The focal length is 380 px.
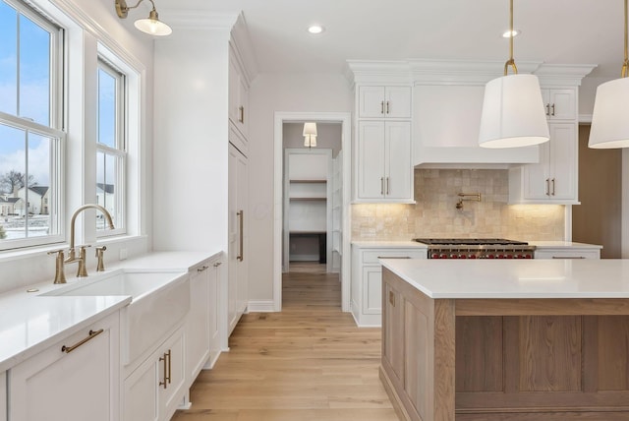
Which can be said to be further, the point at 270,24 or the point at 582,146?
the point at 582,146

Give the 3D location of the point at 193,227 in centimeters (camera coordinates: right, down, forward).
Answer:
(-100, 14, 314)

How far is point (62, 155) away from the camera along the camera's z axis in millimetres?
2141

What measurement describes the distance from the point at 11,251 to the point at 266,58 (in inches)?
118

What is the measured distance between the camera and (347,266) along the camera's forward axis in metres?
4.47

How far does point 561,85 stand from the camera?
419cm

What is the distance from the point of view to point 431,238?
4414 mm

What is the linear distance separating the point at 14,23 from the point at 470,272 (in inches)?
104

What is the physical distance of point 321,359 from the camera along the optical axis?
309 centimetres

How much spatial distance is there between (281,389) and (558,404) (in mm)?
1647

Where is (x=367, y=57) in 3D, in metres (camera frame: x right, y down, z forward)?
(0.55, -1.59, 3.97)

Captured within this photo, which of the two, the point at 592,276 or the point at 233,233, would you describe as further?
the point at 233,233

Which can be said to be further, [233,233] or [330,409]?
[233,233]

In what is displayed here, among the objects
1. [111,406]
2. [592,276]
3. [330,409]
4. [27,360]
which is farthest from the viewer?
[330,409]

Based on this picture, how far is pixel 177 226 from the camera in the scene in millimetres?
3141

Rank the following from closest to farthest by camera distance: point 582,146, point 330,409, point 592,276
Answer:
point 592,276
point 330,409
point 582,146

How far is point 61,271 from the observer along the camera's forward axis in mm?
1771

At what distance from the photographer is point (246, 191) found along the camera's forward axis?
13.8 feet

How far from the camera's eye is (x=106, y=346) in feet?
4.31

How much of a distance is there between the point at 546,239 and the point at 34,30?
16.4 feet

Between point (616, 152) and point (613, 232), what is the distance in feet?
3.41

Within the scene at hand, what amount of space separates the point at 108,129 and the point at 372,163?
2.53 m

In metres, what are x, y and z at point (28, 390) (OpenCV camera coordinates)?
(-0.70, 0.44, 0.94)
